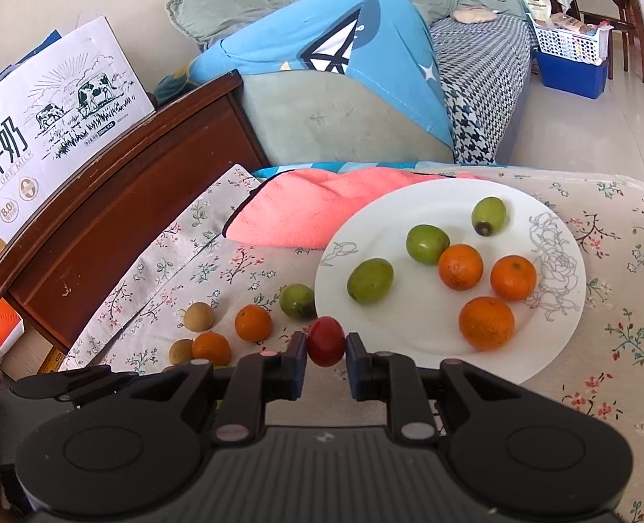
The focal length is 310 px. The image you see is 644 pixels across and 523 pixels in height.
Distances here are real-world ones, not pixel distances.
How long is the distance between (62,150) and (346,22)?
403 millimetres

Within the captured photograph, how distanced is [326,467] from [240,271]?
294 millimetres

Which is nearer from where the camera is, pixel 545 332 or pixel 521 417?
pixel 521 417

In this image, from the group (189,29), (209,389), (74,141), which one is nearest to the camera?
(209,389)

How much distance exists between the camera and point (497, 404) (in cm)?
6.0

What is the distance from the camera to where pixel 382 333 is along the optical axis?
0.205 m

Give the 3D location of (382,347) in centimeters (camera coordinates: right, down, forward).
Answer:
(3.8, 5.5, 19.4)

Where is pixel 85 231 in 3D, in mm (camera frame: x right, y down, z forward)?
(-305, -40, 322)

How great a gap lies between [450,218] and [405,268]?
67 millimetres

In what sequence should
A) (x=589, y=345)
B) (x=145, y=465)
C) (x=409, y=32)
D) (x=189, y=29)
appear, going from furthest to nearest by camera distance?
(x=189, y=29) → (x=409, y=32) → (x=589, y=345) → (x=145, y=465)

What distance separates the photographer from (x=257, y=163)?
53.0 centimetres

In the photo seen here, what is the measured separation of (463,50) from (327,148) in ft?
1.690

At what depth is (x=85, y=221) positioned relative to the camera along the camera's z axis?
1.049 feet

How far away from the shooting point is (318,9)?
0.947ft

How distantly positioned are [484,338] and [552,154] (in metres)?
1.016

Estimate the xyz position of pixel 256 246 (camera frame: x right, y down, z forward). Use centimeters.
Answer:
(-7.4, -1.8, 35.3)

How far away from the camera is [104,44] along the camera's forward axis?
0.990 ft

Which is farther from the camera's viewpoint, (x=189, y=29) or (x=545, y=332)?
(x=189, y=29)

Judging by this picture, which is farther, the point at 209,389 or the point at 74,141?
the point at 74,141

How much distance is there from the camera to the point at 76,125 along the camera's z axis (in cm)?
31.3

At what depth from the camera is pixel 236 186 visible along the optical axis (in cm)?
46.1

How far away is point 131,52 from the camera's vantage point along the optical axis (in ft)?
1.833
